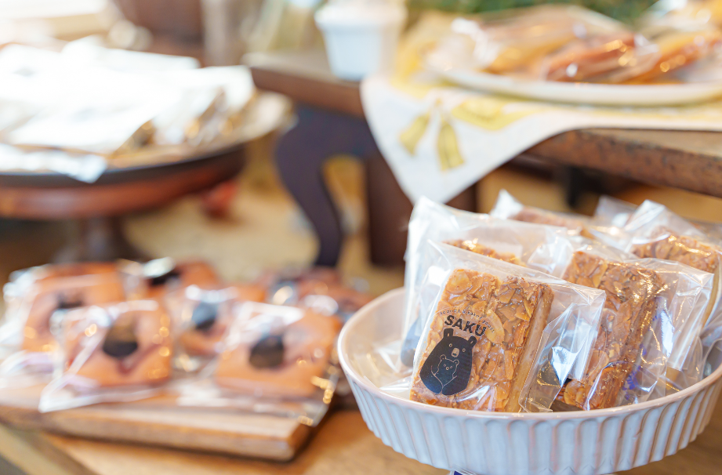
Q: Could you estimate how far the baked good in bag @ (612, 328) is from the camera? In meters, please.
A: 0.432
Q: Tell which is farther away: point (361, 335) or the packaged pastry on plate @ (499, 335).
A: point (361, 335)
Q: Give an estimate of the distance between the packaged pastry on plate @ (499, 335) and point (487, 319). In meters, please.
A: 0.009
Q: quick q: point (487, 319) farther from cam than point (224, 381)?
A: no
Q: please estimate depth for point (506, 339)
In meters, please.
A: 0.418
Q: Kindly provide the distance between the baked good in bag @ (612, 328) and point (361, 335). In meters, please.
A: 0.135
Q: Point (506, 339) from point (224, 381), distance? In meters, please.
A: 0.264
